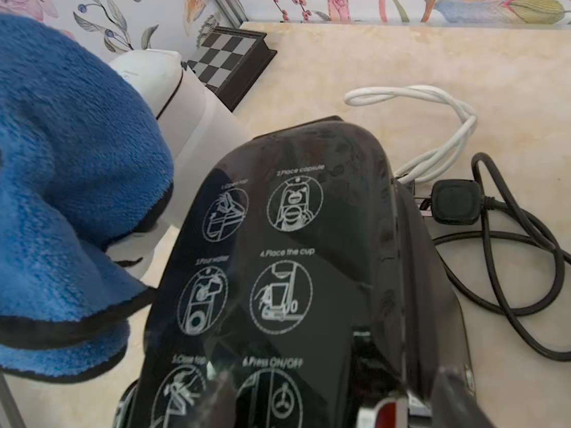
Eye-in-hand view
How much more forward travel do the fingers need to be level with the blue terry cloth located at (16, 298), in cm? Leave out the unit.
3.5
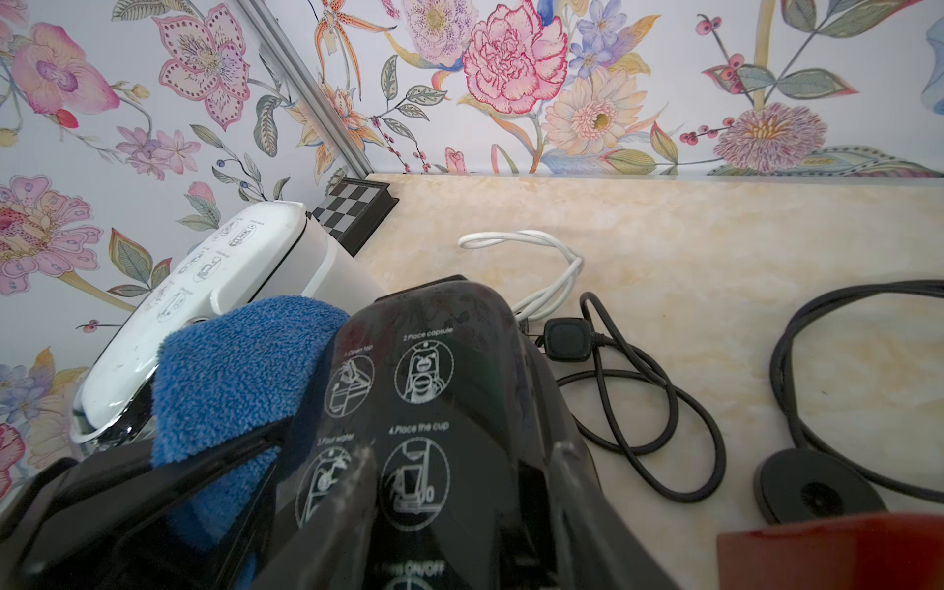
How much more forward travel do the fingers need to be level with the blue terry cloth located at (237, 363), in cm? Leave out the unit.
4.6
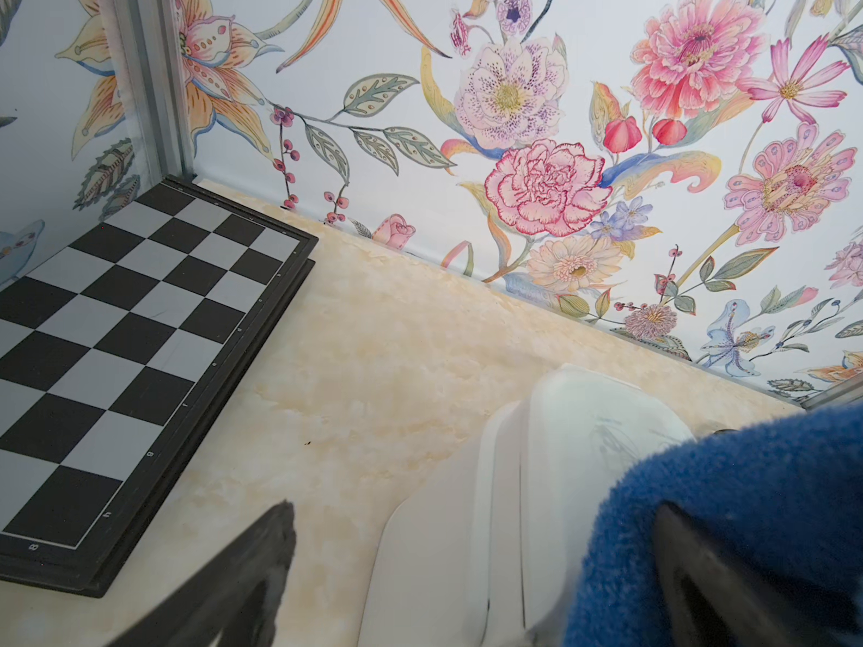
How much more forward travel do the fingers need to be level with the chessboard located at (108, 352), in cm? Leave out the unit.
16.4
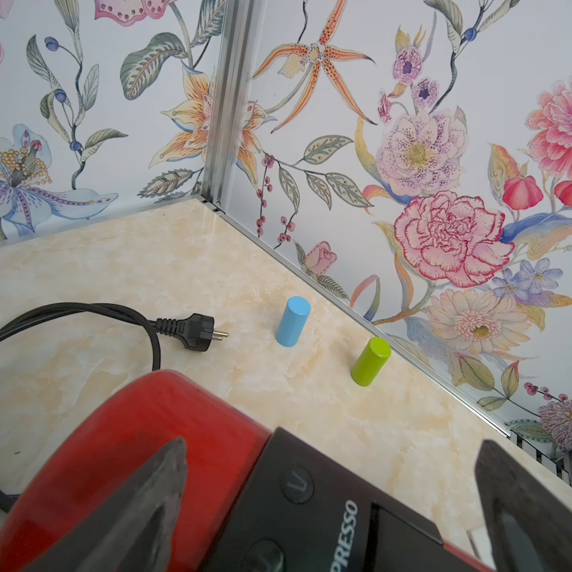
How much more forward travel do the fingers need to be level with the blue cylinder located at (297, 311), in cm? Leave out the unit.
26.0
